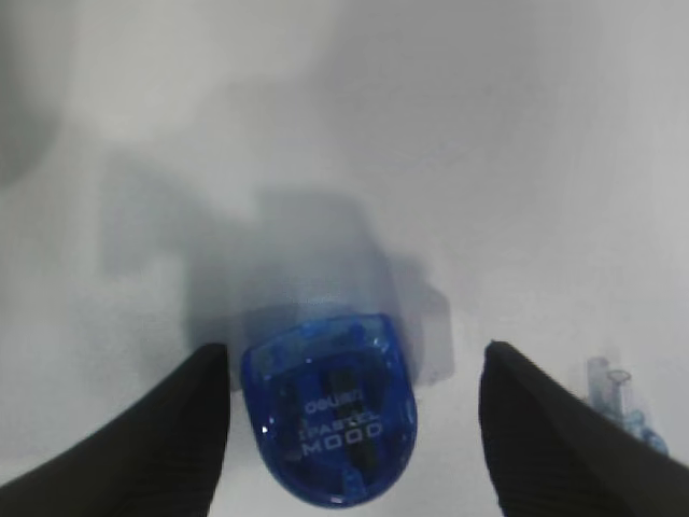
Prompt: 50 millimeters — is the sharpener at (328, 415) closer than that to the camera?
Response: no

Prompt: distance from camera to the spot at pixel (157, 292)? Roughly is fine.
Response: 122 millimeters

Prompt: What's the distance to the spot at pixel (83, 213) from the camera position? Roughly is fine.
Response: 117 millimeters

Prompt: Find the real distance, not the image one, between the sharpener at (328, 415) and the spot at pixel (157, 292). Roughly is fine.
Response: 48 millimeters

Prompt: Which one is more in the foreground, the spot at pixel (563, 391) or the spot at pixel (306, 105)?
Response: the spot at pixel (563, 391)

